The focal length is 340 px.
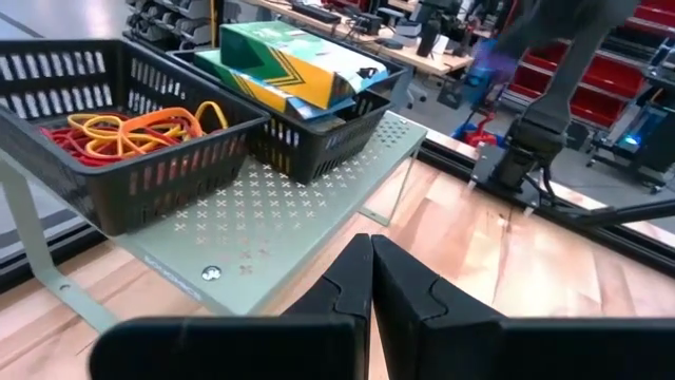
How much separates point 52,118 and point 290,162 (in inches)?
6.58

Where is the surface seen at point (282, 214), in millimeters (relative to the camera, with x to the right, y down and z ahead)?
(-38, 14, 223)

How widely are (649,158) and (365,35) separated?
10.343 feet

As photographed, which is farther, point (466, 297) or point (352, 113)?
point (352, 113)

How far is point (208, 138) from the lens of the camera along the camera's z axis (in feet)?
0.575

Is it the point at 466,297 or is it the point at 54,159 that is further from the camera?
the point at 54,159

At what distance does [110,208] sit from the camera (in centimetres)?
15.5

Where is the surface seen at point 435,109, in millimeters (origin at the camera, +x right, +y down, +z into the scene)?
(934, -827, 3363)

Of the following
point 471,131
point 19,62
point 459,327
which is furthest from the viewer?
point 471,131

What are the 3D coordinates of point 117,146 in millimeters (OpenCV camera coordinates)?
(-139, -29, 212)

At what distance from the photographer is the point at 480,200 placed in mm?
610

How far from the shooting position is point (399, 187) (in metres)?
0.577

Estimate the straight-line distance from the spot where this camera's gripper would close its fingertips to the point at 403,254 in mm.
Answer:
23

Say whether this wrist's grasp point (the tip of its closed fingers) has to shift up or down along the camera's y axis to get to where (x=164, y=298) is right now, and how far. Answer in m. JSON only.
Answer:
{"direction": "down", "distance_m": 0.080}

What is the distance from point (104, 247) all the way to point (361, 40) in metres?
1.759

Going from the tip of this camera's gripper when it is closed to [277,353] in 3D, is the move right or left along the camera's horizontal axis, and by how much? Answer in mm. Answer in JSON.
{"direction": "left", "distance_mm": 17}

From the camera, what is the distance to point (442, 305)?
0.062 metres

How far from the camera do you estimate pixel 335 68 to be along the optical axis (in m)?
0.234

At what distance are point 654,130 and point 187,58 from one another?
13.857 feet

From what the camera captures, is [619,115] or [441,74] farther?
[619,115]

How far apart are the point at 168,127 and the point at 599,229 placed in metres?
0.677

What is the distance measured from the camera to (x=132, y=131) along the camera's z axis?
0.223 m

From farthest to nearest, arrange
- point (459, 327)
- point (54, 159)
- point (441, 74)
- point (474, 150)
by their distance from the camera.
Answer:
point (441, 74)
point (474, 150)
point (54, 159)
point (459, 327)

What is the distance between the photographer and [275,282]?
18.0 cm

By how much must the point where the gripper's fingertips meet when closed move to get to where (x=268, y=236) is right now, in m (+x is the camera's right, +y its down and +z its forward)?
(-0.053, 0.007, 0.095)

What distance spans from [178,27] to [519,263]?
2983 millimetres

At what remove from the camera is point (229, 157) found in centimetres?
20.7
